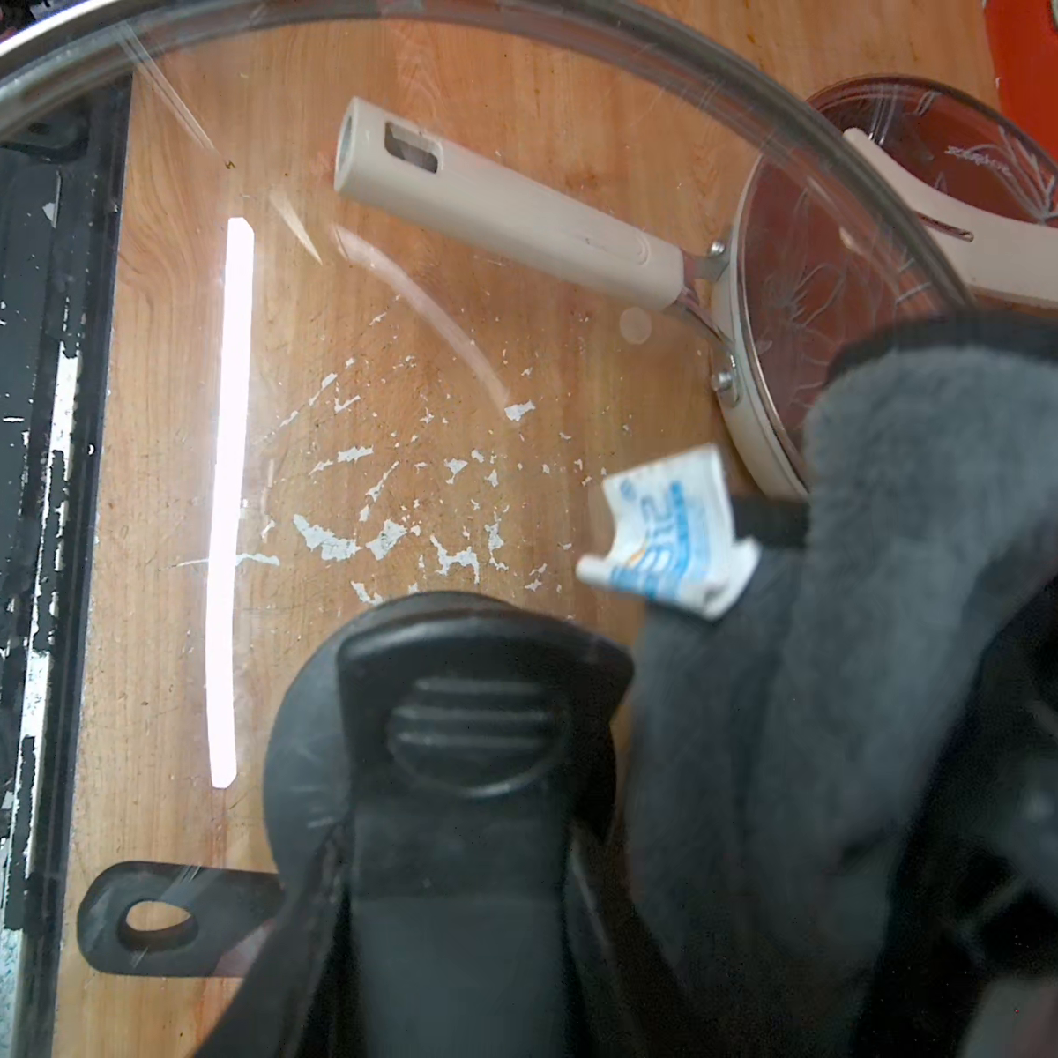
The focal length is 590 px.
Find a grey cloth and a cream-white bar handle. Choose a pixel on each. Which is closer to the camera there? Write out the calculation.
Grey cloth: at (972, 450), depth ≈ 6.6 cm
Cream-white bar handle: at (402, 167), depth ≈ 22.9 cm
Comparison: 6.6 < 22.9
Closer to the camera: grey cloth
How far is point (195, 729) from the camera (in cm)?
29.5
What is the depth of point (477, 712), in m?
0.078
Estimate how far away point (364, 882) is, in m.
0.077
